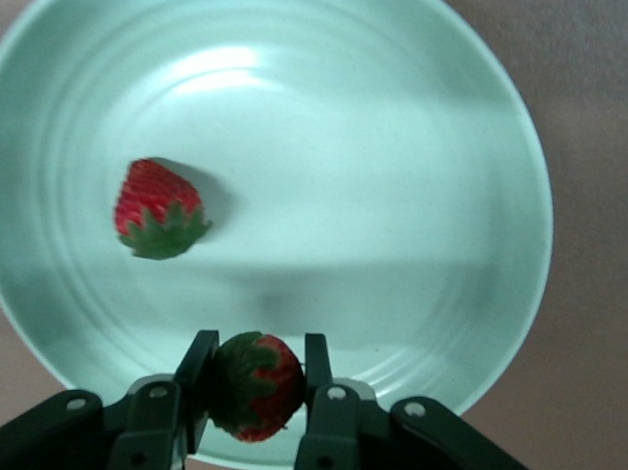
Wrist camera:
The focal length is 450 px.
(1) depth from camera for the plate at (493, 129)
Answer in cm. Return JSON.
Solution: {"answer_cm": 13.2}
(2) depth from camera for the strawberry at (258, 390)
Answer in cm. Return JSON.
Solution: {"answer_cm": 12.7}
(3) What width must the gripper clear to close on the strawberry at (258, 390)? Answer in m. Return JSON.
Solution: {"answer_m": 0.029}
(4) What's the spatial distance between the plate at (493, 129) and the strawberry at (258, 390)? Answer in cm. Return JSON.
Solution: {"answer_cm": 10.2}
